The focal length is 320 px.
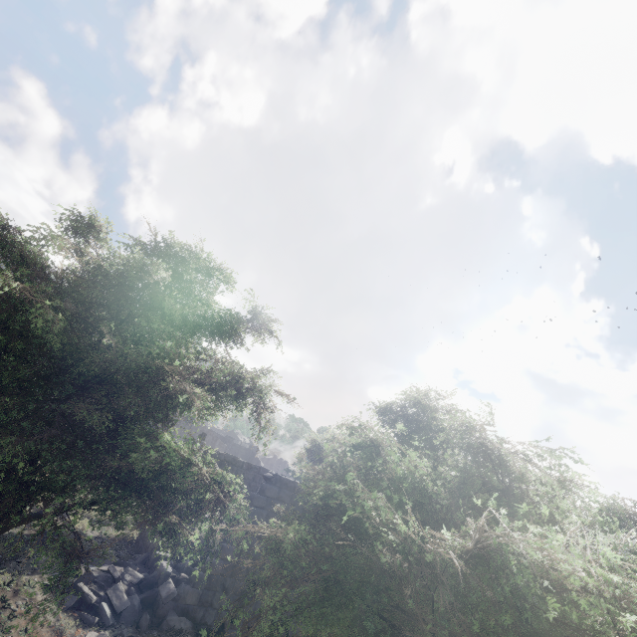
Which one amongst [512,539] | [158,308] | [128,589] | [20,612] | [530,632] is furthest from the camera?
[128,589]

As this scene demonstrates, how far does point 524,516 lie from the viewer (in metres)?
3.38

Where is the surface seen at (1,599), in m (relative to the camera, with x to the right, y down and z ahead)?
(-7.52, 6.67, 7.55)

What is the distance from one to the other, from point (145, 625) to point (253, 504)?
12.9 ft

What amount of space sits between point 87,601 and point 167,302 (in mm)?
9027

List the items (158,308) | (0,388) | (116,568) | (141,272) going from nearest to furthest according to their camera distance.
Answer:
(0,388)
(141,272)
(158,308)
(116,568)

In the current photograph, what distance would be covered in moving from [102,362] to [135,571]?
31.1 feet

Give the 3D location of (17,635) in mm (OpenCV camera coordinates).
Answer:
(-6650, 7002, 7035)

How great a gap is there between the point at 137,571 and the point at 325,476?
8.06 metres

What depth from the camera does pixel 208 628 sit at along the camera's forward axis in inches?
383

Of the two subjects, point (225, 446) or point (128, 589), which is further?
point (225, 446)

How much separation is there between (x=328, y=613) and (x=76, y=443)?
4864mm

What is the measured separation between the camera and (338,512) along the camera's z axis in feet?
24.5

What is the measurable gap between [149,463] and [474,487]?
14.5 feet

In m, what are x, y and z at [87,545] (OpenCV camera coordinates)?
(-8.09, 7.95, 11.13)

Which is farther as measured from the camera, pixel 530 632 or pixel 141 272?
pixel 141 272

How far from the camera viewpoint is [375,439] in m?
4.01

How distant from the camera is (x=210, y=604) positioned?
32.4 ft

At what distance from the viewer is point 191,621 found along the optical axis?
9523mm

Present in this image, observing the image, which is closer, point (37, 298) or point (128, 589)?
point (37, 298)

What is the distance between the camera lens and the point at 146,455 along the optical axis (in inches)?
176

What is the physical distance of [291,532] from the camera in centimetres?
329

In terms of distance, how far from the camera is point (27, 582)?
855cm
